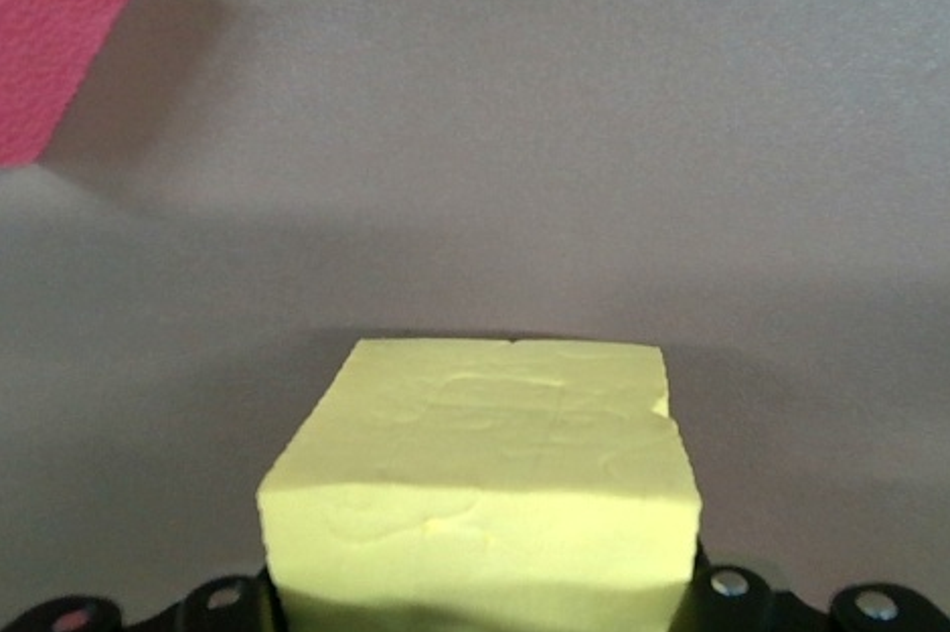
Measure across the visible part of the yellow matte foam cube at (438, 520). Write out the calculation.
True span ≈ 5.9 cm
Endpoints: (262, 520), (697, 520)
Span in pixels = 697 - 262 = 435 px
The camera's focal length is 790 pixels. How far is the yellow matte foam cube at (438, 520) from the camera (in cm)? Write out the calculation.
Distance = focal length · true span / span in pixels = 790 · 5.9 / 435 = 10.7 cm
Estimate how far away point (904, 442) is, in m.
0.197
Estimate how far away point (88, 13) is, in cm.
17.8
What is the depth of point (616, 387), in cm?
13.8
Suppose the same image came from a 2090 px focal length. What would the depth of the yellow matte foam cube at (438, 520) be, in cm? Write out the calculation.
Distance = focal length · true span / span in pixels = 2090 · 5.9 / 435 = 28.3 cm
